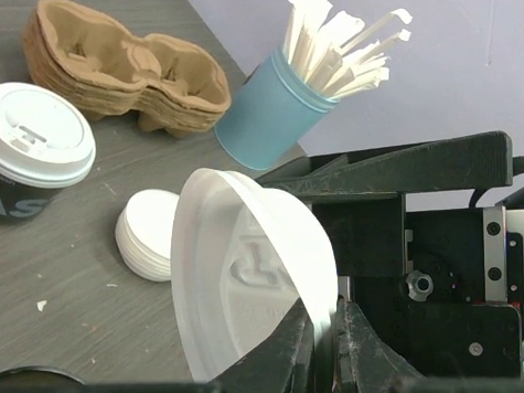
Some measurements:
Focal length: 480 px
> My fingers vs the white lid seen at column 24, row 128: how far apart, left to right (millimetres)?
left 225
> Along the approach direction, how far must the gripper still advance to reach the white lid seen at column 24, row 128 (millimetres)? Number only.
213
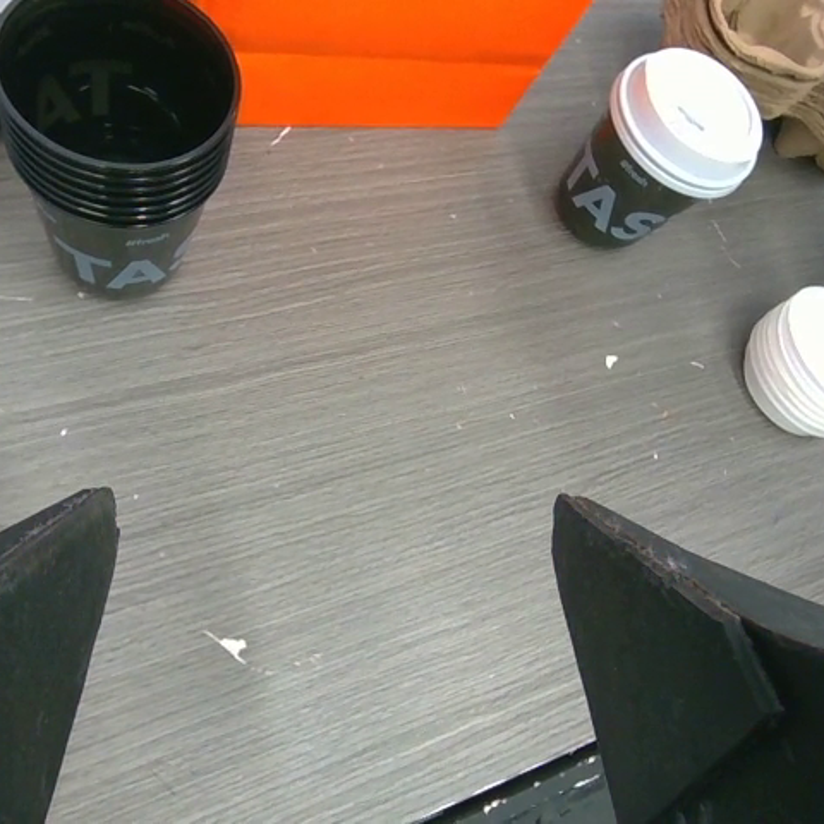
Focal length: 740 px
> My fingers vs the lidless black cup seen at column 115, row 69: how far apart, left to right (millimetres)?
left 96
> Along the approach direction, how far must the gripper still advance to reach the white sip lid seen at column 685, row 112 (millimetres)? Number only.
296
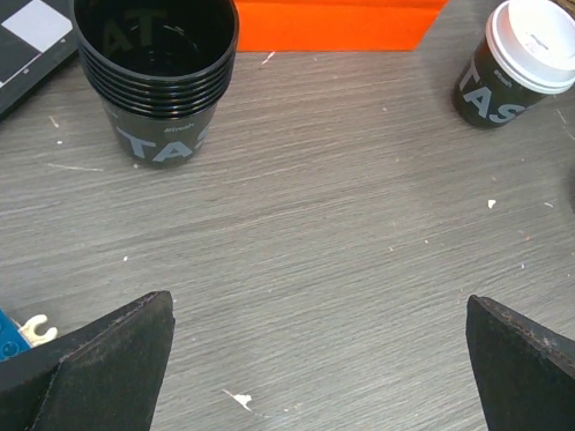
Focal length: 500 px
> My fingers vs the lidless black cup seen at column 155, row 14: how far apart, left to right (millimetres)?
left 107
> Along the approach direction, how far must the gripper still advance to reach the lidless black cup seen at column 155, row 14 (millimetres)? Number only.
234
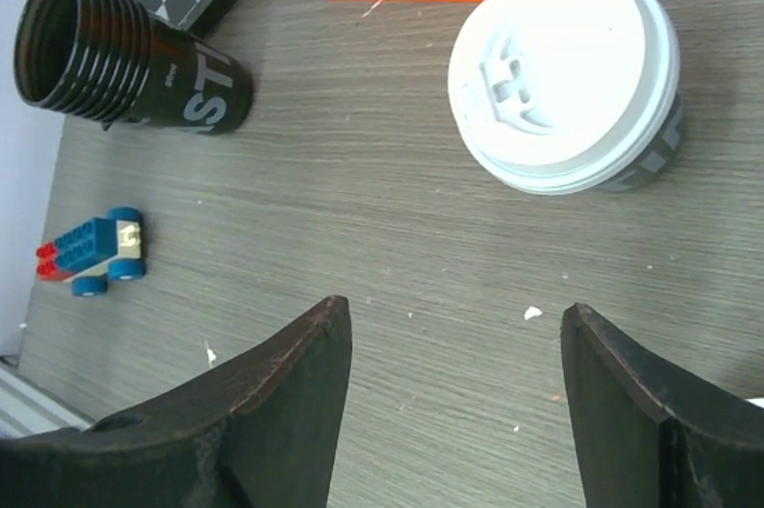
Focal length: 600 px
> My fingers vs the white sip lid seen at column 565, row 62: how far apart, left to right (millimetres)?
right 40
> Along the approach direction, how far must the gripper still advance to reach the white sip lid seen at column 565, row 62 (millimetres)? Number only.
109
